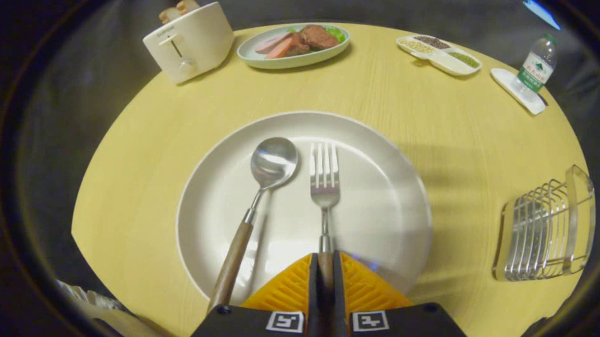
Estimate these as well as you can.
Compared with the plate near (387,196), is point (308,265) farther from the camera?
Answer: no
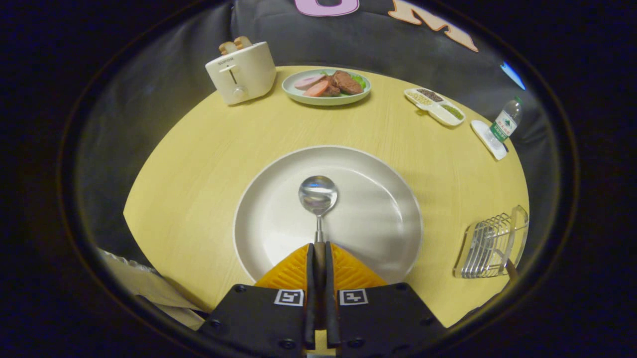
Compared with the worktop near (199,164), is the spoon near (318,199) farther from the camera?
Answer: no
